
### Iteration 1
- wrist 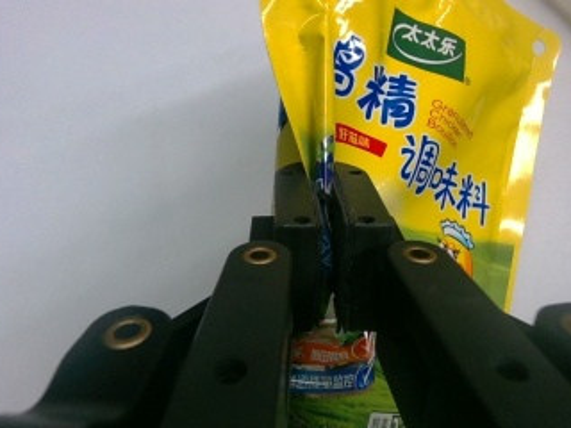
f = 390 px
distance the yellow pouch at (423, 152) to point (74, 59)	22.0 cm
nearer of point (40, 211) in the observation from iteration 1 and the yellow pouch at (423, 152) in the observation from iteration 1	the yellow pouch at (423, 152) in the observation from iteration 1
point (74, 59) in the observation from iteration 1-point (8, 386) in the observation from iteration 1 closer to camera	point (8, 386) in the observation from iteration 1

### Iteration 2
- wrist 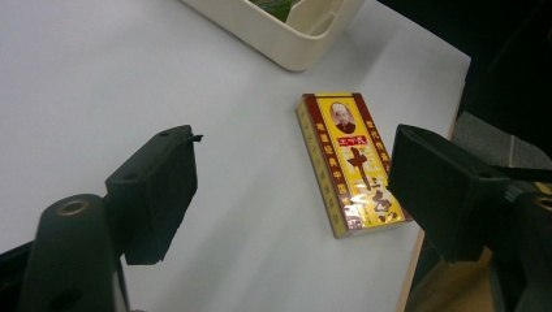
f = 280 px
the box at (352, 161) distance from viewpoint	21.8 cm
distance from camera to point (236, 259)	18.4 cm

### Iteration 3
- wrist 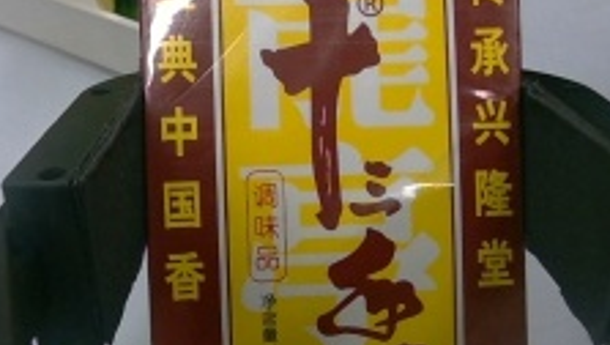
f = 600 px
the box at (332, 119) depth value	8.4 cm

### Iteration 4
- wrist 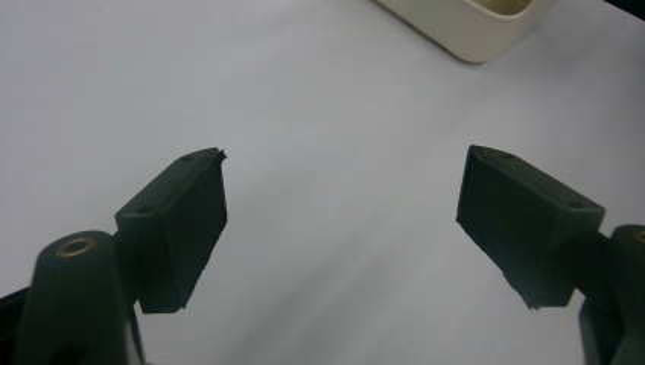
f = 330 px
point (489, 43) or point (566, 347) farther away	point (489, 43)
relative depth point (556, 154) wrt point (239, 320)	8.2 cm
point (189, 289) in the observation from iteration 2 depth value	16.9 cm
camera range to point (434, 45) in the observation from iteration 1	13.8 cm
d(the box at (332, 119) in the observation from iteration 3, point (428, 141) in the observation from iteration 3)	1.4 cm
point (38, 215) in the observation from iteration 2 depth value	16.9 cm
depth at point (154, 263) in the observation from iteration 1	19.7 cm
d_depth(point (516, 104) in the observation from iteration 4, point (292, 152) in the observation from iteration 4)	5.0 cm
